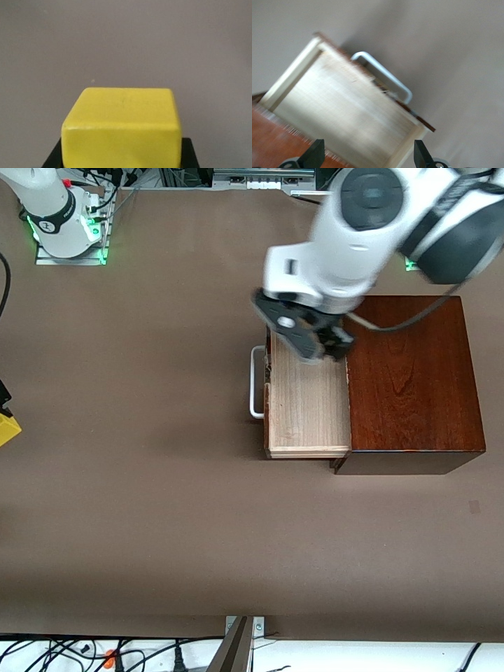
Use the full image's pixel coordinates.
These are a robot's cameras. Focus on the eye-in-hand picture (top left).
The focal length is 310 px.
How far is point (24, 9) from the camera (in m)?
0.469
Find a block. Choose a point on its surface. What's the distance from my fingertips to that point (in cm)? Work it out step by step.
Where the fingertips would meet: pixel (127, 154), depth ≈ 16.4 cm
Block: pixel (122, 157), depth ≈ 12.7 cm
Ahead = object depth − fingertip depth = 12.7 − 16.4 = -3.7 cm
Right of the fingertips ≈ 0.0 cm
Down from the fingertips ≈ -1.2 cm
Straight-line distance = √(ahead² + right² + down²) = √((-3.7)² + 0.0² + (-1.2)²) = 3.9 cm
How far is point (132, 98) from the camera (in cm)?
15.7
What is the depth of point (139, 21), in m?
0.466
